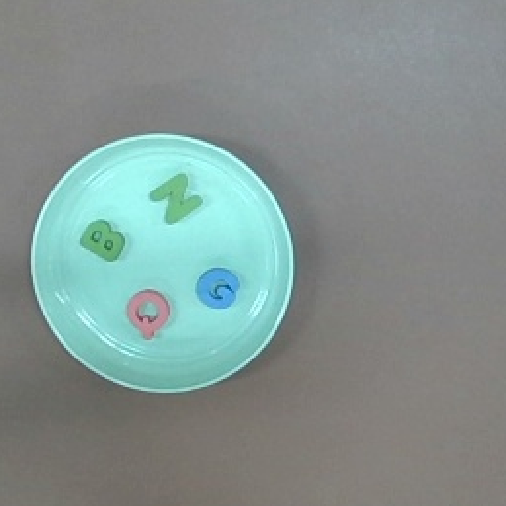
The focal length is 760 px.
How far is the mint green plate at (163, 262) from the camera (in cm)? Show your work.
Physical size ≈ 19.5 cm
Edges: (32, 263), (292, 263)
Size in pixels = 292 − 32 = 260 px
Distance = focal length × physical size / size in pixels = 760 × 19.5 / 260 = 57.0 cm
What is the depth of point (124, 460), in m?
0.620
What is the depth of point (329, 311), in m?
0.598
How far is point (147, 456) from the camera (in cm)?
61.9
